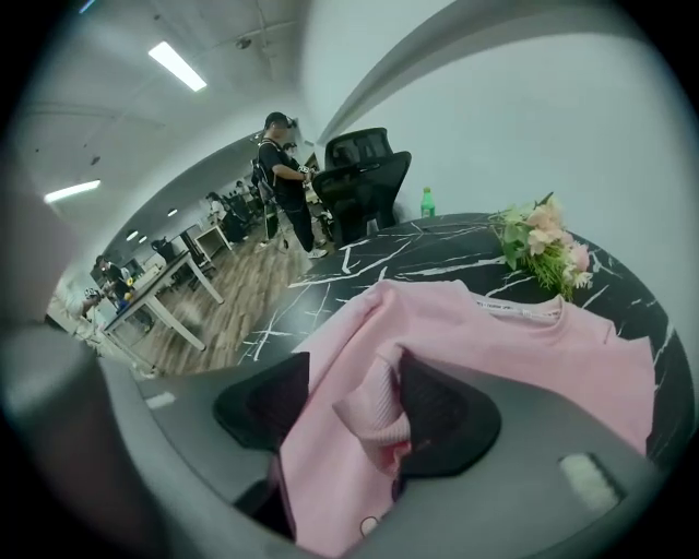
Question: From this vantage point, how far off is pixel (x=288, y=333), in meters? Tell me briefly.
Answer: The estimated depth of pixel (x=288, y=333) from the camera is 0.227m.

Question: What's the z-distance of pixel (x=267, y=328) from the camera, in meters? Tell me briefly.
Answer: Pixel (x=267, y=328) has a depth from the camera of 0.245m.

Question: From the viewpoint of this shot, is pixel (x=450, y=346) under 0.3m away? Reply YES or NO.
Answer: YES

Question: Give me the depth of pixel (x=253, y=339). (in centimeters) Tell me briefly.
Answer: The range from the camera to pixel (x=253, y=339) is 23.2cm.

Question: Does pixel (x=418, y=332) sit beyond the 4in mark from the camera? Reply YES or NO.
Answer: YES

